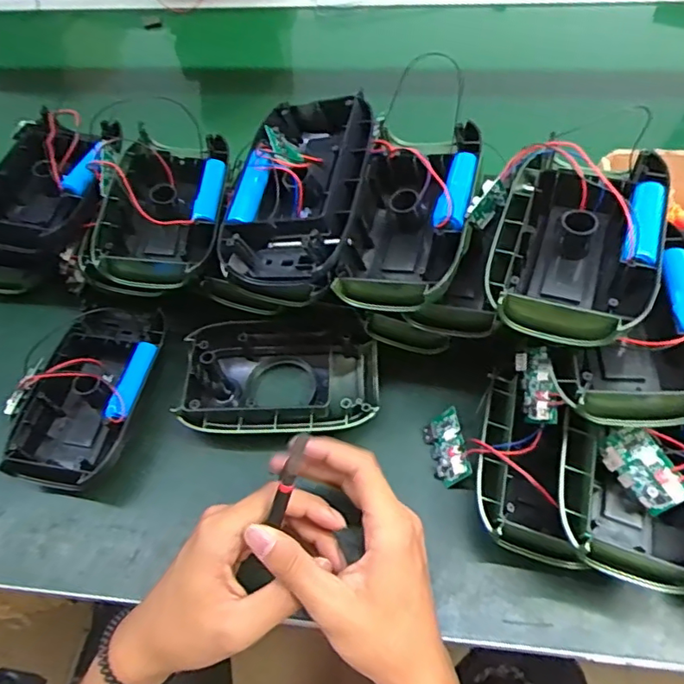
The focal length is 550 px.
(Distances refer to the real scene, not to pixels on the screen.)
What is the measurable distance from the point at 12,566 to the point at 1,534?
3.1 cm

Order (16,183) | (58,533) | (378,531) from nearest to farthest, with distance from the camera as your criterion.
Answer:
(378,531) < (58,533) < (16,183)

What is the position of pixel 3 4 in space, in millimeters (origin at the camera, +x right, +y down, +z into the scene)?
(-593, -591, 972)

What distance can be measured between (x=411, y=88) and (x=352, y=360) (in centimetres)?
74.3

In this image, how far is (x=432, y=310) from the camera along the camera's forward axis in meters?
0.40

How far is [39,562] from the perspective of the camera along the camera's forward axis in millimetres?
401

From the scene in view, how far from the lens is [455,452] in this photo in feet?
1.35

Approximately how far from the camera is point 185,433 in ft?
1.49

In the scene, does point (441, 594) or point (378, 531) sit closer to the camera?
point (378, 531)

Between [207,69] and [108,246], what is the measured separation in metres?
0.80

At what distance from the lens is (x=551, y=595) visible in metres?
0.38

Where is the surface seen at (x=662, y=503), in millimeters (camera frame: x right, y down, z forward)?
(198, 99, 342)

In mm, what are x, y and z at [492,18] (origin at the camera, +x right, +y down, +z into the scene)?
(274, -588, 1008)

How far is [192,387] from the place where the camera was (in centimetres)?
46.4

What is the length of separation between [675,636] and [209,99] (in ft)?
3.64

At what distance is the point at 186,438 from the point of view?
17.80 inches

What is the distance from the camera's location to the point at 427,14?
3.021 ft

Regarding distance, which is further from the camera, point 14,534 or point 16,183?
point 16,183

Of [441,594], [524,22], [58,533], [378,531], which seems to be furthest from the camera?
[524,22]

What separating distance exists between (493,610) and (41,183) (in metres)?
0.54

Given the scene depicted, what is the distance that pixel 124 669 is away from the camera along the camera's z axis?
1.074 feet

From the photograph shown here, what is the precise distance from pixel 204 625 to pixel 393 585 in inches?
4.34

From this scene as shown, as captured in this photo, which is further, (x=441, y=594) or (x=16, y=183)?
(x=16, y=183)
